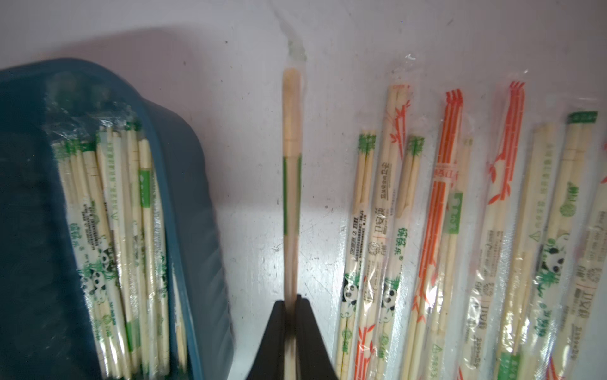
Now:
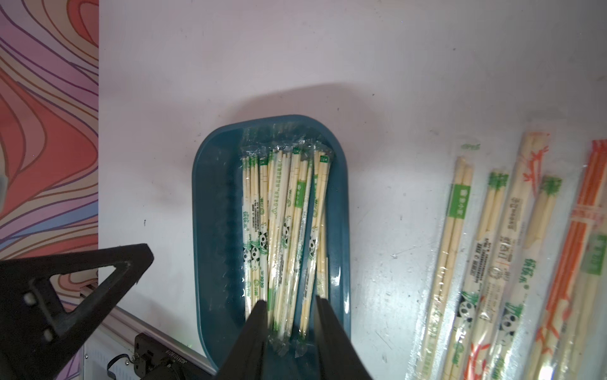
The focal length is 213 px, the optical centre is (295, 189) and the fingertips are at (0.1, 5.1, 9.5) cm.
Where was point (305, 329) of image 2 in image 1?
[185, 360]
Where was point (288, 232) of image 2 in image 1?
[137, 243]
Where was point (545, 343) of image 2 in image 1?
[419, 311]
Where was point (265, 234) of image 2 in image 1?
[107, 252]
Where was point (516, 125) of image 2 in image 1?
[381, 77]
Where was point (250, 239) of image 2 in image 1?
[88, 262]
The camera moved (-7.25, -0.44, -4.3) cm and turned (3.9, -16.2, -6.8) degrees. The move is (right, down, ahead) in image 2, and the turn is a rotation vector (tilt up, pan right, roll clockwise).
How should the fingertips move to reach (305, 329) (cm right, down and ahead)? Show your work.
In image 1: (185, 360)
Lens distortion: small
Corrected for the turn = (185, 360) rotated by (-3.9, 16.2, 6.8) degrees = (231, 354)
Disparity in x = 231 - 305 = -74 px
Pixels from centre = 231 - 295 = -64 px
Depth = (focal length * move right - pixels from centre * move ahead) / disparity = (213 * (-7.25) - (-64) * (-4.3)) / (-74) = (-1544.25 - 275.2) / (-74) = -1819.45 / (-74) = 24.6 cm
Right of the camera ~ 1.3 cm
Down from the camera ~ 15.0 cm
Offset = (right, down, depth) - fingertips = (1.3, 15.0, 24.6) - (0.1, 5.1, 9.5) = (1.2, 9.9, 15.1) cm
If I closed now, would that point be between the fingertips? no
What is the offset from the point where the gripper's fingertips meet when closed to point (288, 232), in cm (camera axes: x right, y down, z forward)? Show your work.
In image 1: (137, 243)
Lens distortion: small
Corrected for the turn = (137, 243) rotated by (-3.9, 16.2, 6.8) degrees = (209, 236)
Disparity in x = 209 - 288 = -79 px
Pixels from centre = 209 - 295 = -86 px
Depth = (focal length * move right - pixels from centre * move ahead) / disparity = (213 * (-7.25) - (-86) * (-4.3)) / (-79) = (-1544.25 - 369.8) / (-79) = -1914.05 / (-79) = 24.2 cm
Right of the camera ~ -0.7 cm
Down from the camera ~ 4.5 cm
Offset = (right, down, depth) - fingertips = (-0.7, 4.5, 24.2) - (0.1, 5.1, 9.5) = (-0.8, -0.6, 14.7) cm
If I closed now, would that point be between the fingertips? no
